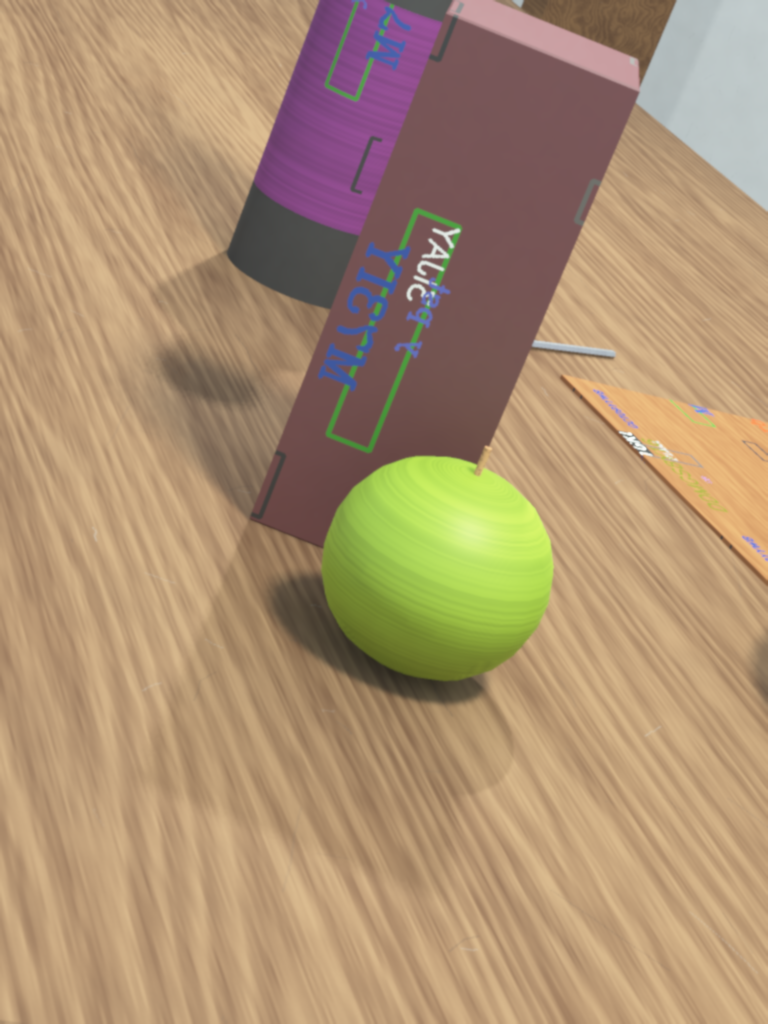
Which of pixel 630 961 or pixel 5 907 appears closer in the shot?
pixel 5 907

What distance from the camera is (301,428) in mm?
842

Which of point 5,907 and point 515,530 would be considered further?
point 515,530

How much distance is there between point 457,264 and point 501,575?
0.128m

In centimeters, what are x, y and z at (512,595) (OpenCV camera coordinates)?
(4.2, 2.7, 75.3)

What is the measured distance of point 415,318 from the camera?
2.706 feet

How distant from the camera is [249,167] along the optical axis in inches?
52.63

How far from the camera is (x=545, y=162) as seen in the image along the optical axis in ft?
2.630

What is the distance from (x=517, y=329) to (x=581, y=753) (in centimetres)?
15.3

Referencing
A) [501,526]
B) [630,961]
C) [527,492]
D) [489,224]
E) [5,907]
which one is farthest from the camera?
[527,492]

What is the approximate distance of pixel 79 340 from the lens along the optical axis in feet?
3.164

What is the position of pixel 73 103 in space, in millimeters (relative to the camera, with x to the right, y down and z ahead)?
(-177, -232, 1319)

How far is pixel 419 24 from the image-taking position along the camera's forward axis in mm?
1085

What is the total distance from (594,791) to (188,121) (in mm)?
729

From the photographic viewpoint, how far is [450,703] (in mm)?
777

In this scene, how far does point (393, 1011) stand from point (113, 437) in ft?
1.123

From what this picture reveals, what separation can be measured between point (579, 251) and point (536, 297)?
0.649 metres

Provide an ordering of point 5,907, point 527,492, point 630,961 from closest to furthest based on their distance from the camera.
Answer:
point 5,907, point 630,961, point 527,492

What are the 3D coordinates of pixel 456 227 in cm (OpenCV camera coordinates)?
(2.5, -10.0, 81.2)

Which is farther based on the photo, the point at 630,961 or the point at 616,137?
the point at 616,137

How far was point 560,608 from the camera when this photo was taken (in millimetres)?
893

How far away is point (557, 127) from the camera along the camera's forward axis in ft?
2.616

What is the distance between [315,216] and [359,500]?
38.0 cm
